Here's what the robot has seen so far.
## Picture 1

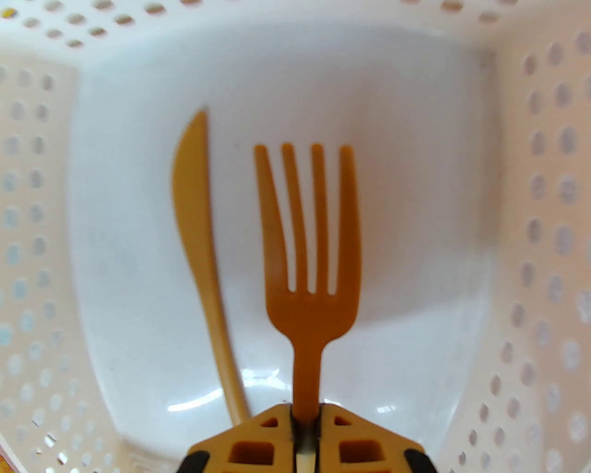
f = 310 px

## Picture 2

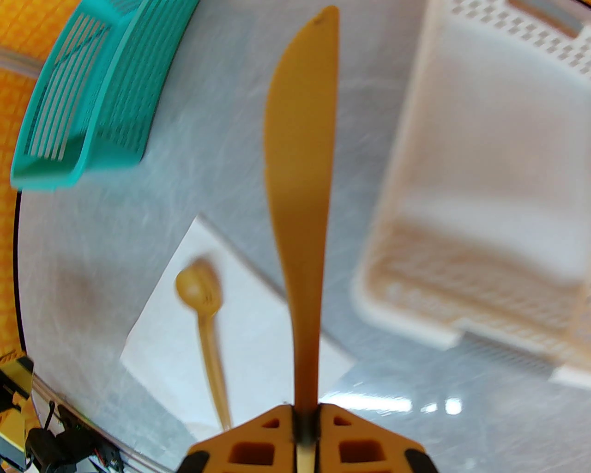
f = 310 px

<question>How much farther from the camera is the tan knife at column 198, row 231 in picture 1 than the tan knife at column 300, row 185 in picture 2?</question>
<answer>4.9 centimeters</answer>
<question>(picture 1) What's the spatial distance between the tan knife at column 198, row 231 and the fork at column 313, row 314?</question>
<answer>5.3 centimeters</answer>
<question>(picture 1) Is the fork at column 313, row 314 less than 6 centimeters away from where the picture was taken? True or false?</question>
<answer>false</answer>
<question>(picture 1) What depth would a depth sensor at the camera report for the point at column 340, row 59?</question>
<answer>9.2 centimeters</answer>
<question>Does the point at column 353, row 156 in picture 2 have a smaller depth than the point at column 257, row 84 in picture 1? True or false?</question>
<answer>false</answer>
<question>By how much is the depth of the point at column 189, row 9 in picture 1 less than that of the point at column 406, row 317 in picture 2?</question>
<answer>7.8 centimeters</answer>
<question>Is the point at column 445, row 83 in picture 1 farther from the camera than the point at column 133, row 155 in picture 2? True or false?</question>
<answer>false</answer>
